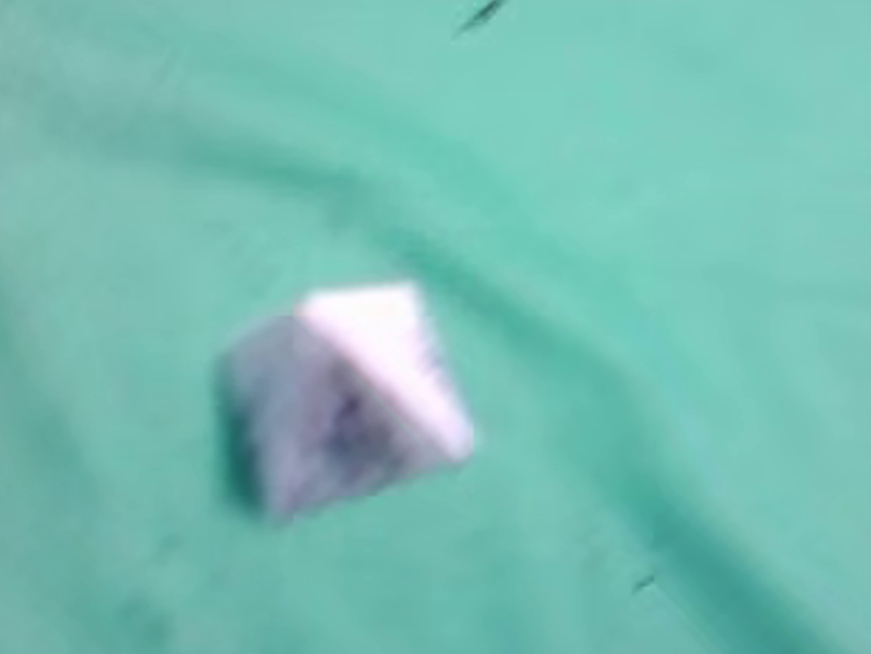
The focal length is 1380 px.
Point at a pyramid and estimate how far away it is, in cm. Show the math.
Location: (345, 401)
Endpoints: (238, 429), (441, 359)
Size in pixels = √((441 − 238)² + (429 − 359)²) = 215 px
Physical size ≈ 6.2 cm
Depth = focal length × physical size / size in pixels = 1380 × 6.2 / 215 = 39.8 cm
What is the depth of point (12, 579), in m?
0.378
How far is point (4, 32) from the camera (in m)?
0.473
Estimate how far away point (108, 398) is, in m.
0.401
